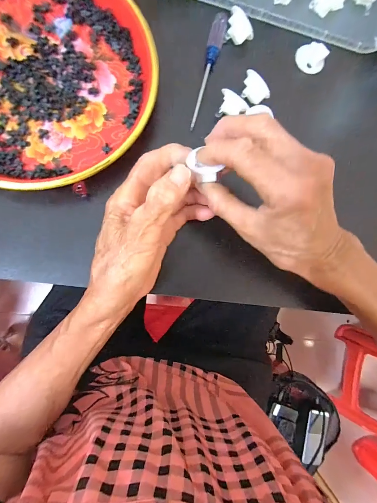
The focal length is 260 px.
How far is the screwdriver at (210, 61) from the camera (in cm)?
27.4
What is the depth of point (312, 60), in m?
0.28
